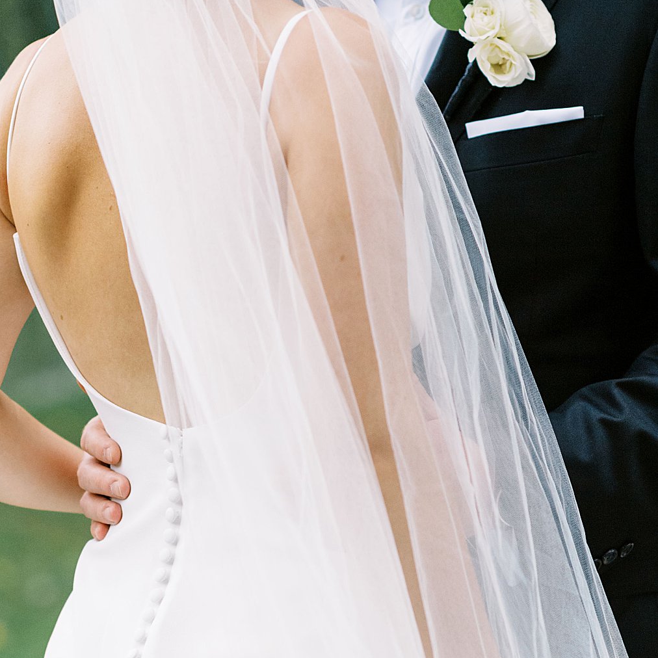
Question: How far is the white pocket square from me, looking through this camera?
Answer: around 165 centimetres

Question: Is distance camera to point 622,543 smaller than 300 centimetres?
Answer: yes

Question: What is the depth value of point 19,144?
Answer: around 140 centimetres

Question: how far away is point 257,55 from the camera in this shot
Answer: around 131 centimetres

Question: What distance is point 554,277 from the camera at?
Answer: around 169 centimetres

